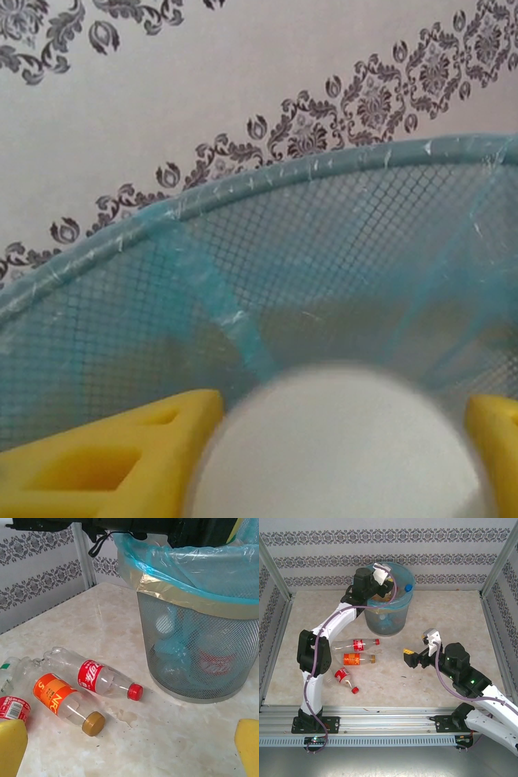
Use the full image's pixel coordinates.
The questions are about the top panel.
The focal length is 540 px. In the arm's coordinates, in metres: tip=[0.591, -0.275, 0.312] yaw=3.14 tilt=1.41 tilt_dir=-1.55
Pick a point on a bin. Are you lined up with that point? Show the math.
Bin: pixel (363, 232)
Going straight down, the gripper lands at: (344, 420)
Offset right in the image ≈ 0.003 m
Offset up in the image ≈ 0.084 m
Image right, in the arm's axes = (cos(yaw), sin(yaw)) = (cos(3.14), sin(3.14)) = (-1.000, 0.002)
Image up, in the arm's axes = (-sin(yaw), cos(yaw)) = (-0.002, -1.000)
Move = offset right × image right + offset up × image up = 0.003 × (-1.000, 0.002) + 0.084 × (-0.002, -1.000) = (-0.003, -0.084) m
Goal = tip + move = (0.591, -0.275) + (-0.003, -0.084) = (0.588, -0.359) m
Distance to move = √((-0.003)² + (-0.084)²) = 0.084 m
Lined up (within 0.02 m)? 0.084 ≥ 0.02, so no
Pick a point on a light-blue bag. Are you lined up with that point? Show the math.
Light-blue bag: pixel (459, 287)
Going straight down, the gripper lands at: (344, 420)
Offset right in the image ≈ 0.031 m
Offset up in the image ≈ 0.079 m
Image right, in the arm's axes = (cos(yaw), sin(yaw)) = (cos(3.14), sin(3.14)) = (-1.000, 0.002)
Image up, in the arm's axes = (-sin(yaw), cos(yaw)) = (-0.002, -1.000)
Move = offset right × image right + offset up × image up = 0.031 × (-1.000, 0.002) + 0.079 × (-0.002, -1.000) = (-0.031, -0.079) m
Goal = tip + move = (0.591, -0.275) + (-0.031, -0.079) = (0.560, -0.354) m
Distance to move = √((-0.031)² + (-0.079)²) = 0.085 m
Lined up (within 0.02 m)? 0.085 ≥ 0.02, so no
